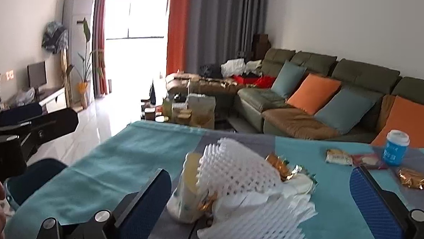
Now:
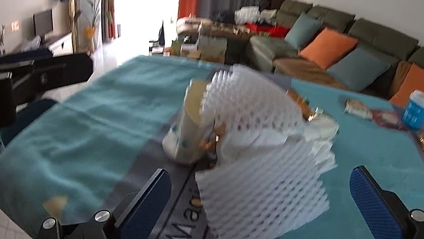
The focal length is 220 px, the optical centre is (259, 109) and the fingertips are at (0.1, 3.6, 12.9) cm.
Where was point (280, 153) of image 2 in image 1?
[263, 210]
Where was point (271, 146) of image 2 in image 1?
[255, 205]
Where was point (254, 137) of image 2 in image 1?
[241, 199]
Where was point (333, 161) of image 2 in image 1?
[314, 209]
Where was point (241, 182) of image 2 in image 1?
[233, 235]
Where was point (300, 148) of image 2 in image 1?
[280, 204]
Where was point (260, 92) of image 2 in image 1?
[243, 162]
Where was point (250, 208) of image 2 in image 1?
out of view
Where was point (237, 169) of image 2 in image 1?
[229, 225]
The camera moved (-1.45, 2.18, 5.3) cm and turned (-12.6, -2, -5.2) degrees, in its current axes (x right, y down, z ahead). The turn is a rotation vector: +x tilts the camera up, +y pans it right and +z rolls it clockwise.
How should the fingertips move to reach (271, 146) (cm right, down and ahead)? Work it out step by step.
In image 1: (255, 205)
Lens distortion: too large to triangulate
Depth ≈ 20.1 cm
Right of the camera = (x − centre x) × depth ÷ focal length = (271 − 259) × 20.1 ÷ 220 = 1.1 cm
Down from the camera = (y − centre y) × depth ÷ focal length = (146 − 109) × 20.1 ÷ 220 = 3.4 cm
Offset = (right, down, depth) − fingertips = (1.1, 3.4, 20.1) − (0.1, 3.6, 12.9) = (1.0, -0.2, 7.2) cm
Between the fingers? no
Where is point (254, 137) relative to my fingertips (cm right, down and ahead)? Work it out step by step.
In image 1: (241, 199)
Lens distortion: too large to triangulate
Depth ≈ 19.5 cm
Right of the camera = (x − centre x) × depth ÷ focal length = (254 − 259) × 19.5 ÷ 220 = -0.4 cm
Down from the camera = (y − centre y) × depth ÷ focal length = (137 − 109) × 19.5 ÷ 220 = 2.5 cm
Offset = (right, down, depth) − fingertips = (-0.4, 2.5, 19.5) − (0.1, 3.6, 12.9) = (-0.5, -1.1, 6.6) cm
Between the fingers? no
